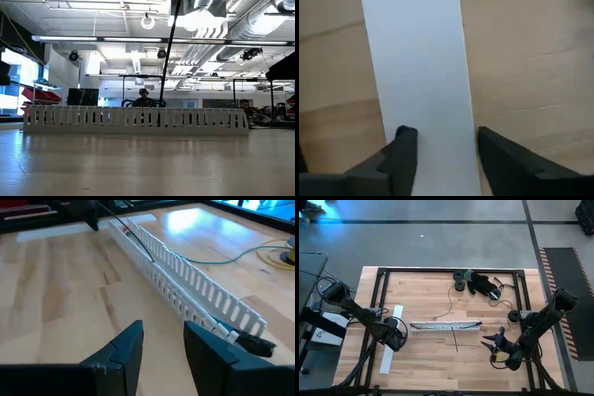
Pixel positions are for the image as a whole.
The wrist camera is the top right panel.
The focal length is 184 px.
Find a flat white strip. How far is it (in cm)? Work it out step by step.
Position in the image: (416, 73)
Opposite edges: (380, 106), (470, 96)
Span in pixels = √((470 − 380)² + (106 − 96)²) = 91 px
Physical span ≈ 5.1 cm
Depth = focal length × physical span / span in pixels = 184 × 5.1 / 91 = 10.3 cm
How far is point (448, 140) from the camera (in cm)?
10.6
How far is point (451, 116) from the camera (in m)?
0.10
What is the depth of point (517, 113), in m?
0.10
